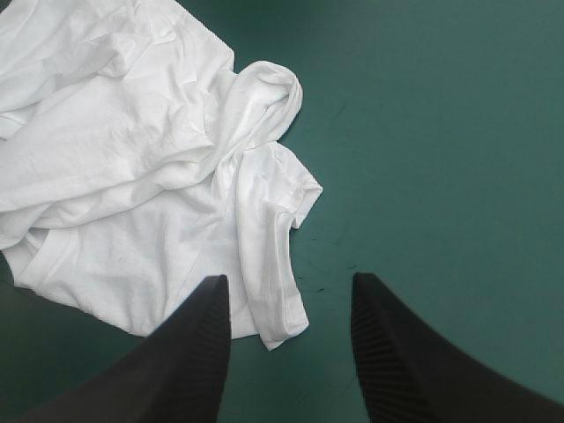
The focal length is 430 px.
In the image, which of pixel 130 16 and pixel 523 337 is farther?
pixel 130 16

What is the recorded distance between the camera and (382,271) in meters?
0.36

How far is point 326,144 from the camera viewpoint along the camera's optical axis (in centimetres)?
40.1

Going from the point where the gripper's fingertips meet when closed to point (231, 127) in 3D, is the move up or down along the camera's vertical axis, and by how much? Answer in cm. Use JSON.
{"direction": "up", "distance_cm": 9.0}

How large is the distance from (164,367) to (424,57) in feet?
1.38

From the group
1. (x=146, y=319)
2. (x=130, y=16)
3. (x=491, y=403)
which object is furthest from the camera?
(x=130, y=16)

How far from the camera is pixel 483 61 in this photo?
1.402 ft

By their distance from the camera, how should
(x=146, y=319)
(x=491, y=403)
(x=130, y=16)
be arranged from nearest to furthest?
(x=491, y=403) → (x=146, y=319) → (x=130, y=16)

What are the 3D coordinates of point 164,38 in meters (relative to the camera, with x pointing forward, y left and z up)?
(0.418, 0.111, 0.146)

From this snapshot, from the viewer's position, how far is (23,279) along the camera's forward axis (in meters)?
0.34

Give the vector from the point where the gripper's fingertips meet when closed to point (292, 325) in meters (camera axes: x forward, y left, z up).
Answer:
(0.218, -0.007, -0.073)

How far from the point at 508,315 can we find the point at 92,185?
0.36 metres

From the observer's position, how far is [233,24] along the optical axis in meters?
0.44

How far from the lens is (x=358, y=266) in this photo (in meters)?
0.36

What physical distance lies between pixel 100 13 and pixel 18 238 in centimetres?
22.7

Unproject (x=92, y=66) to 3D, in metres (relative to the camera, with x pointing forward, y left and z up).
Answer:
(0.401, 0.172, 0.114)

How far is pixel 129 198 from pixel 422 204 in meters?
0.26

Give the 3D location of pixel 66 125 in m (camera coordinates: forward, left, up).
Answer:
(0.380, 0.186, 0.057)

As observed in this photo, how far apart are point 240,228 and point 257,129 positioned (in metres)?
0.09

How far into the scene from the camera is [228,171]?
1.260 ft

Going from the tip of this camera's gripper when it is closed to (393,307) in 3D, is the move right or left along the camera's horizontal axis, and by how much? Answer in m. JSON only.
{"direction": "right", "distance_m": 0.023}

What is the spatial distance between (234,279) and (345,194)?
0.399 feet

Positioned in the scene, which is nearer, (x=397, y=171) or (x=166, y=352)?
(x=166, y=352)

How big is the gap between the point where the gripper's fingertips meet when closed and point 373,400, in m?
0.03

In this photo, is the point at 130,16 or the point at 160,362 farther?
the point at 130,16

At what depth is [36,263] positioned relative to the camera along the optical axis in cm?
34.9

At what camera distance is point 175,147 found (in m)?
0.39
